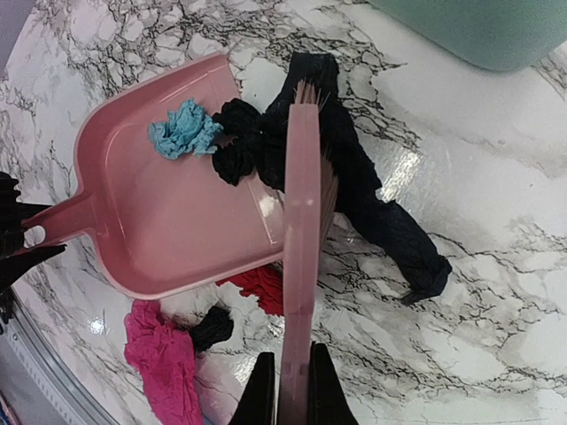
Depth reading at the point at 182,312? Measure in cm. 21.5 centimetres
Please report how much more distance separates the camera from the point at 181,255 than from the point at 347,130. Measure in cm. 3.2 centimetres
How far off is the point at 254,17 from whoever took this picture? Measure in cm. 19.0 centimetres
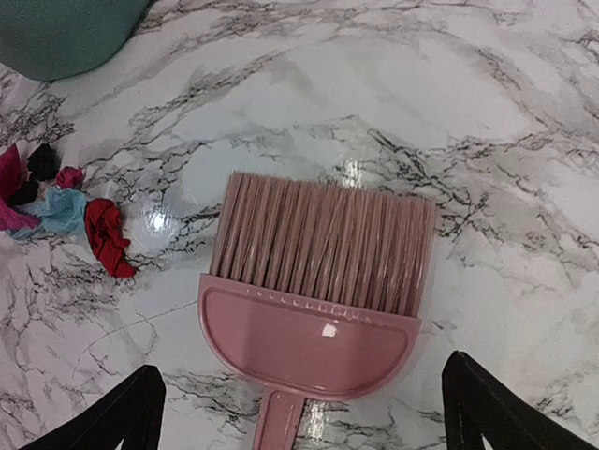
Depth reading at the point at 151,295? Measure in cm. 19.1 centimetres
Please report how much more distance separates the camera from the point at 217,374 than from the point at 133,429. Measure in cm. 9.5 centimetres
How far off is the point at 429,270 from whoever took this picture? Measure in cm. 15.8 centimetres
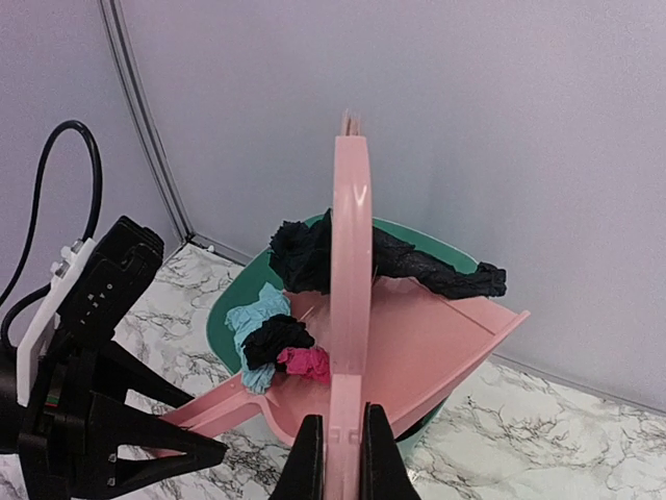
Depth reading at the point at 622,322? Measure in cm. 34.9 centimetres
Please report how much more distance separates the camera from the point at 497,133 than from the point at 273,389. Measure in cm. 13.8 centimetres
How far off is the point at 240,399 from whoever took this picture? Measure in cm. 18.1 centimetres
